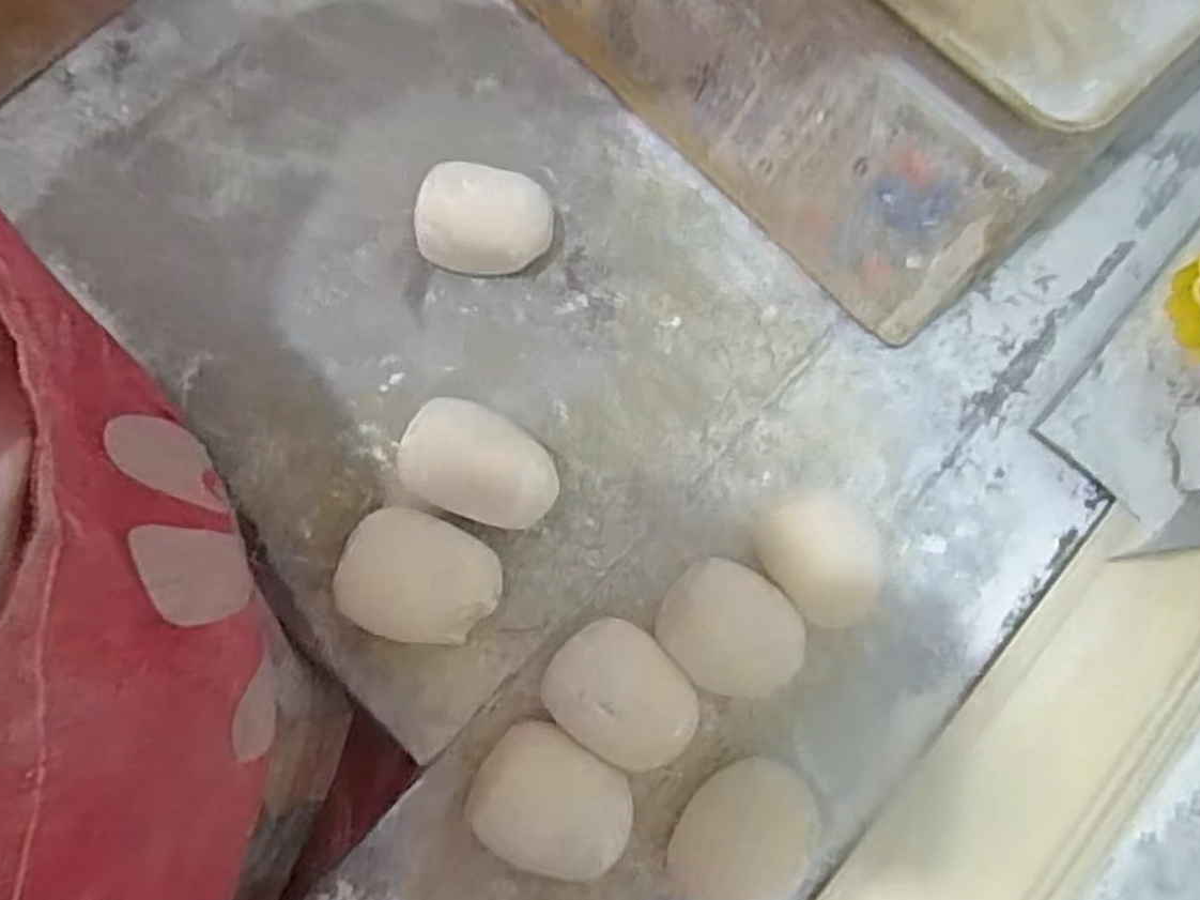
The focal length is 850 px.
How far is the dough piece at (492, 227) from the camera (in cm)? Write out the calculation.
Edges: (412, 220), (555, 220)
Actual span ≈ 7.2 cm
Apparent span = 555 - 412 = 143 px
Depth = focal length * actual span / apparent span = 850 * 7.2 / 143 = 42.8 cm
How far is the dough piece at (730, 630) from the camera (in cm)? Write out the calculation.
Edges: (678, 579), (786, 687)
Actual span ≈ 6.7 cm
Apparent span = sqrt((786 - 678)^2 + (687 - 579)^2) = 153 px
Depth = focal length * actual span / apparent span = 850 * 6.7 / 153 = 37.2 cm
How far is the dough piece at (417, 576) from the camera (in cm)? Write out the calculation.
Edges: (332, 579), (502, 579)
Actual span ≈ 7.5 cm
Apparent span = 502 - 332 = 170 px
Depth = focal length * actual span / apparent span = 850 * 7.5 / 170 = 37.5 cm
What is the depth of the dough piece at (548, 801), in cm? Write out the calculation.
Edges: (482, 763), (621, 858)
Actual span ≈ 6.9 cm
Apparent span = sqrt((621 - 482)^2 + (858 - 763)^2) = 168 px
Depth = focal length * actual span / apparent span = 850 * 6.9 / 168 = 34.9 cm
